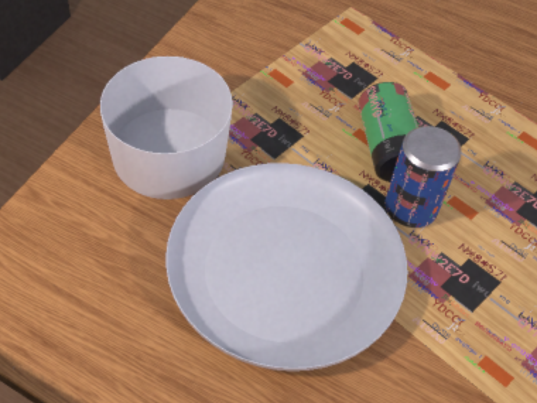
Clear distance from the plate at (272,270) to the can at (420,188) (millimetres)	17
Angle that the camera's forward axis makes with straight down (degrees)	36
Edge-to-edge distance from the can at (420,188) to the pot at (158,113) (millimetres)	204
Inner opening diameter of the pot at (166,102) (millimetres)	159
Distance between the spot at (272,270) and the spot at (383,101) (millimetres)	269
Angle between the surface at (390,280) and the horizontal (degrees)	28
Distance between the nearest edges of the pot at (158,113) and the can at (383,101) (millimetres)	179
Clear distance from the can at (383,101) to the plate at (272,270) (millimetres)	39
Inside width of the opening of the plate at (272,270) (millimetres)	275
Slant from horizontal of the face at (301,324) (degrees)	0
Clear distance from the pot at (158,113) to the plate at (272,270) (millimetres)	13
